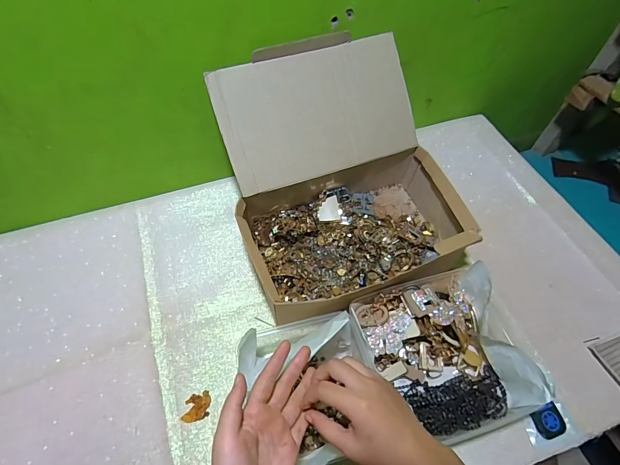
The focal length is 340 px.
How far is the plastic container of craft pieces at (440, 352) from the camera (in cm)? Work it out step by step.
Edge pixels: (418, 281), (492, 430)
True size ≈ 23.0 cm
Size in pixels = √((492 − 418)² + (430 − 281)²) = 166 px
Depth = focal length × true size / size in pixels = 340 × 23.0 / 166 = 47.1 cm
